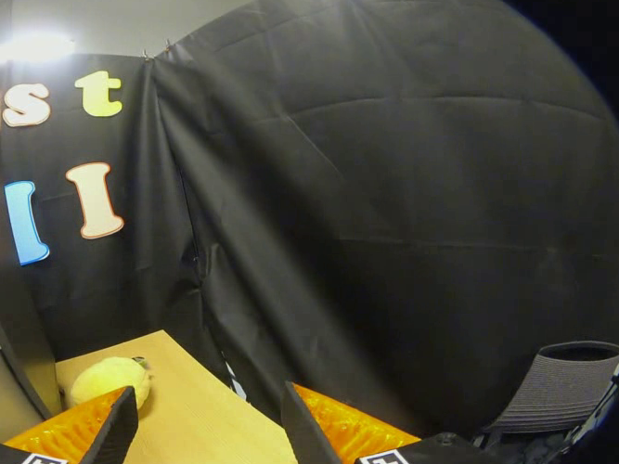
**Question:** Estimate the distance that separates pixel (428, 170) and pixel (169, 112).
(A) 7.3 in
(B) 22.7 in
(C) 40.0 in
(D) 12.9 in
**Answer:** C

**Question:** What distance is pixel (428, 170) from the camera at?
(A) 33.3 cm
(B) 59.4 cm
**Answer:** B

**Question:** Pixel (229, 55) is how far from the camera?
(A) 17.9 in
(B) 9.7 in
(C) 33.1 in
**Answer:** C

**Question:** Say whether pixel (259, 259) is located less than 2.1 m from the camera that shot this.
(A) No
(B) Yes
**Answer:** B

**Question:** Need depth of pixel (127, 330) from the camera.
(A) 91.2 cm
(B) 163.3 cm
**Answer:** A

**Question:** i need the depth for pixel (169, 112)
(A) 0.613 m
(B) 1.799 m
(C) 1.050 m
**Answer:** C

